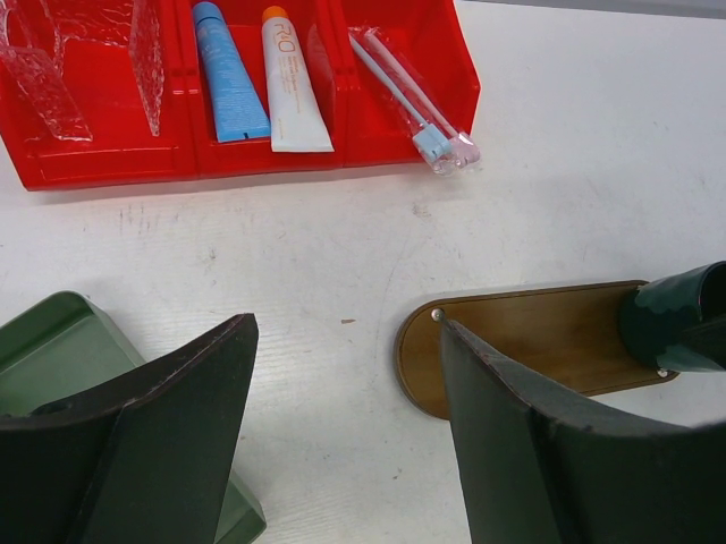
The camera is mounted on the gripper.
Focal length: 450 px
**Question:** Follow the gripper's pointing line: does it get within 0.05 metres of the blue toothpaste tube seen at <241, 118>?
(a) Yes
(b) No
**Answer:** b

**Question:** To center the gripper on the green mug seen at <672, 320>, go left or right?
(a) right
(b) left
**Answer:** a

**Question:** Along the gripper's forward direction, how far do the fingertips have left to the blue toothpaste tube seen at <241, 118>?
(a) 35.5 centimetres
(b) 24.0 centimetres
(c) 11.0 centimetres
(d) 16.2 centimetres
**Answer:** b

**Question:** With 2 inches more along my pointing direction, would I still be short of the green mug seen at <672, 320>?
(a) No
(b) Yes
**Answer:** b

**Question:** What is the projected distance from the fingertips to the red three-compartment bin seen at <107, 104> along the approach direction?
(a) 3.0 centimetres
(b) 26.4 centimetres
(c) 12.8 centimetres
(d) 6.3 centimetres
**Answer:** b

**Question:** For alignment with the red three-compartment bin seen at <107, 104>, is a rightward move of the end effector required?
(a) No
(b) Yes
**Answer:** a

